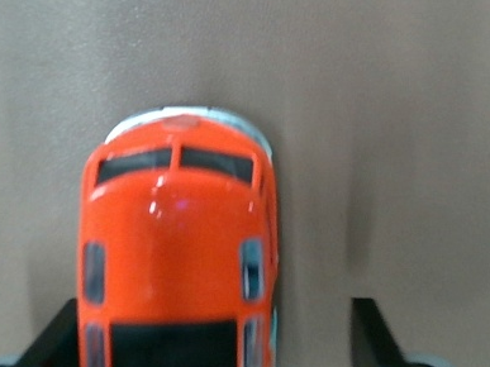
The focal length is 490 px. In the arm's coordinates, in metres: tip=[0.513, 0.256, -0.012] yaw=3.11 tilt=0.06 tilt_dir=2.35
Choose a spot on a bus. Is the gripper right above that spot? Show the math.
Bus: at (176, 261)
Spot straight below the gripper: (222, 312)
Offset right in the picture ≈ -0.008 m
Offset up in the picture ≈ 0.040 m
Picture right, in the arm's axes = (cos(yaw), sin(yaw)) = (cos(3.11), sin(3.11)) = (-1.000, 0.032)
Picture up, in the arm's axes = (-sin(yaw), cos(yaw)) = (-0.032, -1.000)
Move = offset right × picture right + offset up × picture up = -0.008 × (-1.000, 0.032) + 0.040 × (-0.032, -1.000) = (0.007, -0.040) m
Goal = tip + move = (0.513, 0.256) + (0.007, -0.040) = (0.520, 0.216) m
Length of the move = √(0.007² + (-0.040)²) = 0.041 m
Lined up (within 0.02 m)? 0.041 ≥ 0.02, so no
